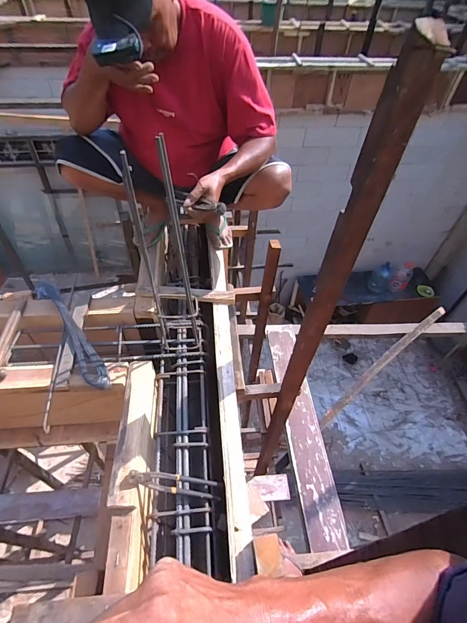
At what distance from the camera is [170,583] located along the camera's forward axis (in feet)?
0.79

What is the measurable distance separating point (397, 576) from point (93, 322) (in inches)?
38.96

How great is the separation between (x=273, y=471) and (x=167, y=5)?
7.384 feet

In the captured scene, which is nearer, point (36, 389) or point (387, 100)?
point (387, 100)

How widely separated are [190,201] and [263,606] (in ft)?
2.59

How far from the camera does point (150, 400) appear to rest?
3.126 feet

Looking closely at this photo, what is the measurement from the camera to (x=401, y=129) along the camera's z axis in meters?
0.58

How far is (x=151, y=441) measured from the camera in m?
0.91

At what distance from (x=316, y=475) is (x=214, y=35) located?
85.29 inches

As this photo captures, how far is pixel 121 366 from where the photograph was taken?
95.2cm

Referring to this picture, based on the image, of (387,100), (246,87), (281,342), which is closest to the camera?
(387,100)

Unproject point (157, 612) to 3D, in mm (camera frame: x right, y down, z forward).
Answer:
(-49, 193, 215)

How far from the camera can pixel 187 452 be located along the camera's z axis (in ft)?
2.79

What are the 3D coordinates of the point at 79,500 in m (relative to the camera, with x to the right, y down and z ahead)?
(-0.948, 1.163, 2.060)

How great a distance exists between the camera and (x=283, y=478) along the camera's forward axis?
207.5 centimetres

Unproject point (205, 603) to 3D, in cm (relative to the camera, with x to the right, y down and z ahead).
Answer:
(-2.0, 20.8, 23.9)

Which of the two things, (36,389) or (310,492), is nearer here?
(36,389)

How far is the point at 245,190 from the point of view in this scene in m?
1.04

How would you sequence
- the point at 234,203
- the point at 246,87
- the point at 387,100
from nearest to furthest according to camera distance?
the point at 387,100 → the point at 246,87 → the point at 234,203

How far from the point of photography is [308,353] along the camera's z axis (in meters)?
1.14

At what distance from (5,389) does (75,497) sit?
151.6 centimetres

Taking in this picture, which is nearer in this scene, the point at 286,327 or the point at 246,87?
the point at 246,87

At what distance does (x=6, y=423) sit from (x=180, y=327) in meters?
0.71
